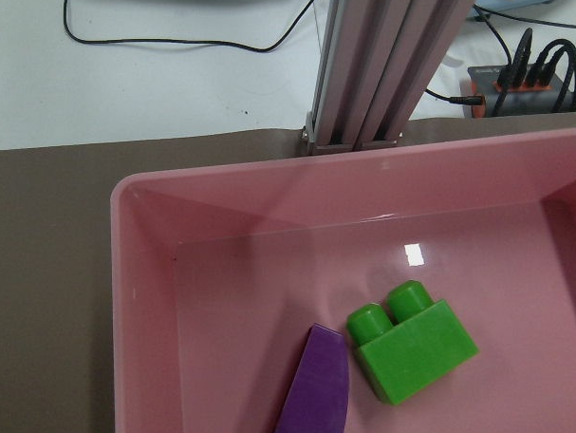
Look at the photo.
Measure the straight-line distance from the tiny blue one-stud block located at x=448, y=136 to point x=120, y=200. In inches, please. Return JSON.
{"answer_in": null}
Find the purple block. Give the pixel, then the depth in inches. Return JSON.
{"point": [314, 391], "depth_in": 10.3}
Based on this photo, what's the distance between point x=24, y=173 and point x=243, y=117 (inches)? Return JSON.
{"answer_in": 8.8}
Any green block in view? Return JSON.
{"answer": true}
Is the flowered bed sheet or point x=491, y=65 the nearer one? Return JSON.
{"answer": null}
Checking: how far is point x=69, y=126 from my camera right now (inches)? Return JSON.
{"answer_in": 18.4}
